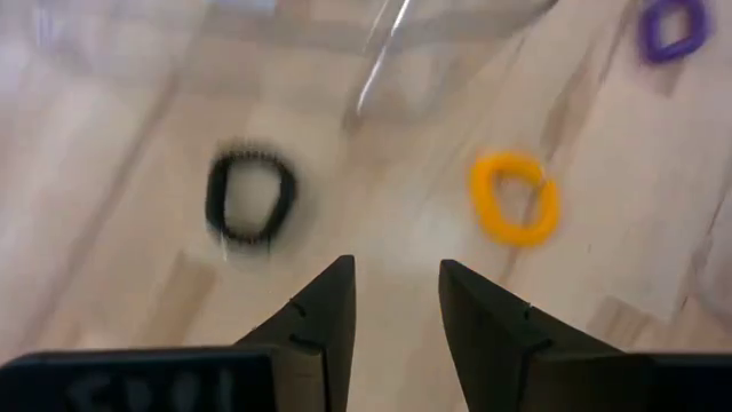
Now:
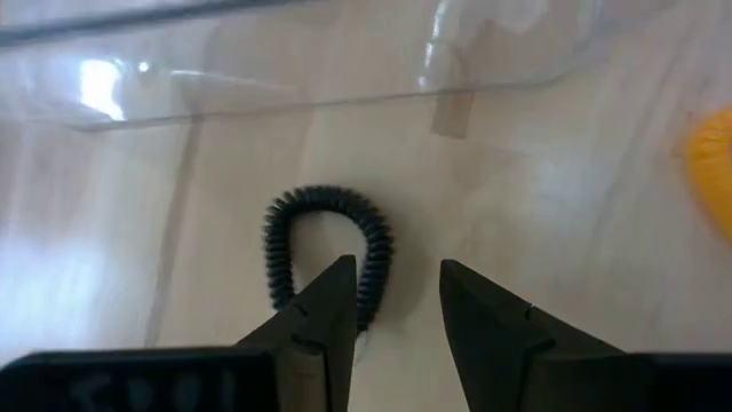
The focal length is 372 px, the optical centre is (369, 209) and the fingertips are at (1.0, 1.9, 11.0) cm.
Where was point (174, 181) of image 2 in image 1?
[139, 129]
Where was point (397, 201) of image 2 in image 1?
[305, 171]
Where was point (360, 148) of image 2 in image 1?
[290, 132]
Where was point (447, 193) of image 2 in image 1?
[339, 173]
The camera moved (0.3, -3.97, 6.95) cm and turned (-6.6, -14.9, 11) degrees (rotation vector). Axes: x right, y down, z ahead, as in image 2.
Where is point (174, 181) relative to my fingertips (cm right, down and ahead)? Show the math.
In image 1: (139, 129)
Lens distortion: small
Without the rotation = (139, 129) rotated by (6.6, 14.9, -11) degrees = (239, 128)
Shift in x = 239 - 174 = 65 px
Pixels from centre = 239 - 369 = -130 px
Depth = (focal length * move right - pixels from centre * move ahead) / shift = (372 * 0.3 - (-130) * 6.95) / 65 = (111.6 - (-903.5)) / 65 = 1015.1 / 65 = 15.6 cm
Right of the camera = (x - centre x) * depth / focal length = (174 - 369) * 15.6 / 372 = -8.2 cm
Down from the camera = (y - centre y) * depth / focal length = (181 - 209) * 15.6 / 372 = -1.2 cm
From the fingertips = (right, down, depth) - fingertips = (-8.2, -1.2, 15.6) - (1.0, 1.9, 11.0) = (-9.2, -3.1, 4.6) cm
Would closing now pinch that exact spot? no
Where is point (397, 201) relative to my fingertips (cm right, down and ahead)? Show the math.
In image 1: (305, 171)
Lens distortion: small
Without the rotation = (305, 171) rotated by (6.6, 14.9, -11) degrees = (391, 132)
Shift in y = 132 - 201 = -69 px
Pixels from centre = 132 - 209 = -77 px
Depth = (focal length * move down - pixels from centre * move ahead) / shift = (372 * (-3.97) - (-77) * 6.95) / (-69) = (-1476.84 - (-535.15)) / (-69) = -941.69 / (-69) = 13.6 cm
Right of the camera = (x - centre x) * depth / focal length = (397 - 369) * 13.6 / 372 = 1.0 cm
Down from the camera = (y - centre y) * depth / focal length = (201 - 209) * 13.6 / 372 = -0.3 cm
From the fingertips = (right, down, depth) - fingertips = (1.0, -0.3, 13.6) - (1.0, 1.9, 11.0) = (0.0, -2.2, 2.6) cm
Would closing now pinch that exact spot? no
